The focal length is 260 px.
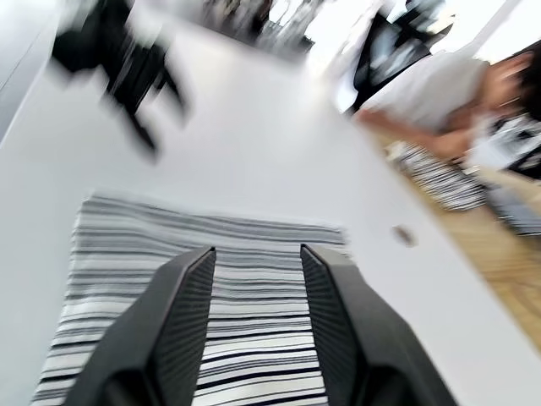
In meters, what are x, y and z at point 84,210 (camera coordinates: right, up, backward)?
(-0.168, 0.012, -0.235)

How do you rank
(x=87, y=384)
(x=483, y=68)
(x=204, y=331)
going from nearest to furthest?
(x=87, y=384) < (x=204, y=331) < (x=483, y=68)

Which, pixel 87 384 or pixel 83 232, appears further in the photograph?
pixel 83 232

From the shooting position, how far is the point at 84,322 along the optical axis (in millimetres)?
182

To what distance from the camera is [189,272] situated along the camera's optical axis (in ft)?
0.248

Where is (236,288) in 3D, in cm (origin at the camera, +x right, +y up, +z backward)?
(-3.0, -6.1, -23.8)

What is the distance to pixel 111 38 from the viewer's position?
23.0 cm

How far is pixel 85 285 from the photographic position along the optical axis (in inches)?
7.78

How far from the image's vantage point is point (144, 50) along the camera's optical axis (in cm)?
24.7

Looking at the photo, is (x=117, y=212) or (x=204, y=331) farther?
(x=117, y=212)

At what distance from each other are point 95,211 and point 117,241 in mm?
40

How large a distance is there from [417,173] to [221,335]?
21.77 inches

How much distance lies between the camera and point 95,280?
20.2cm

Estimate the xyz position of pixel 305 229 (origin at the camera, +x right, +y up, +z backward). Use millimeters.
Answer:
(47, -9, -320)

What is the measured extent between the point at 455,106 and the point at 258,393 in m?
0.943

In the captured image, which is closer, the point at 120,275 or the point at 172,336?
the point at 172,336

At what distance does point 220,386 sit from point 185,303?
15.3 centimetres

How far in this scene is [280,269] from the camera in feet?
0.884

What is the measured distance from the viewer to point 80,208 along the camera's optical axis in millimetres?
235

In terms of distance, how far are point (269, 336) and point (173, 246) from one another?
11.9 centimetres

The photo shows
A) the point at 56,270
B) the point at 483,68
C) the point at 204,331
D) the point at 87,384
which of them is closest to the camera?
the point at 87,384

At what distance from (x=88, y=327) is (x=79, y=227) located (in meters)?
0.091

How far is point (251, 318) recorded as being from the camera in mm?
224
